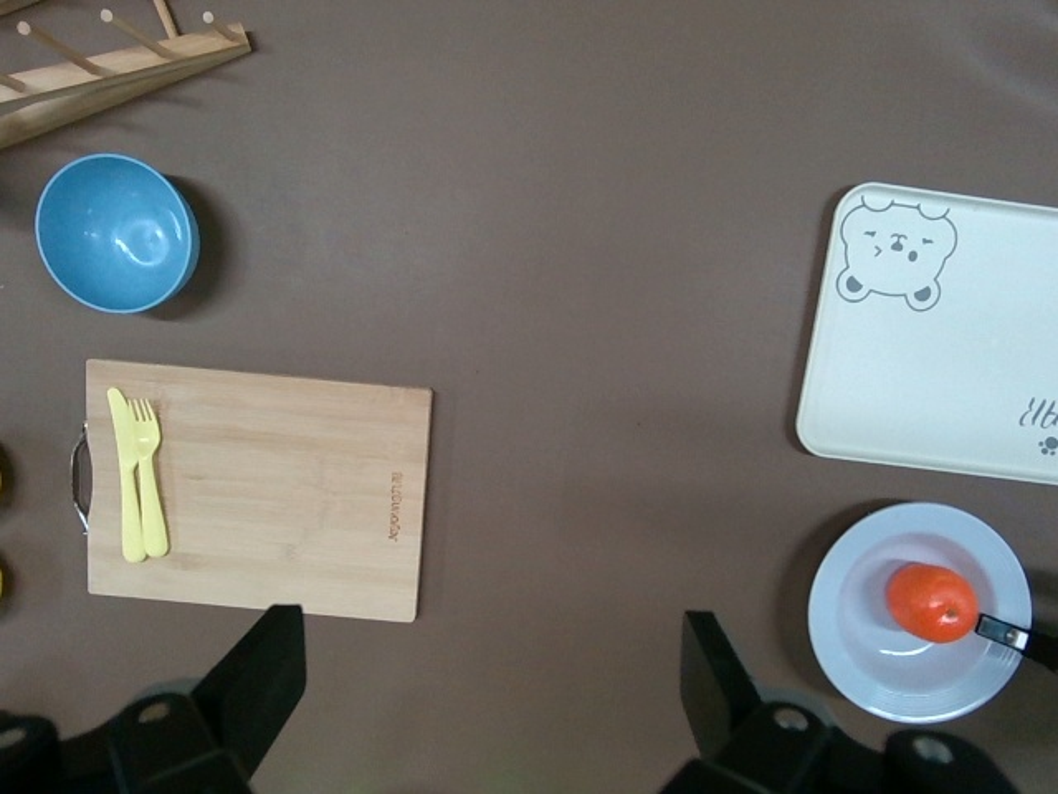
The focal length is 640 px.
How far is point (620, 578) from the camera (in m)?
0.656
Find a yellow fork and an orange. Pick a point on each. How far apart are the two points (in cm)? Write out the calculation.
Yellow fork: at (144, 422), depth ≈ 60.8 cm
Orange: at (931, 599), depth ≈ 61.7 cm
Gap across the image ≈ 77.7 cm
Depth gap = 61.7 − 60.8 = 0.9 cm
Distance = √(gap across the image² + depth gap²) = √(77.7² + 0.9²) = 77.7 cm
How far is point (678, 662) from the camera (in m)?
0.671
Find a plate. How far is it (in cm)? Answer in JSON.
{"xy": [901, 677], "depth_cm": 67.0}
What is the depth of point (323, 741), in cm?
67.4
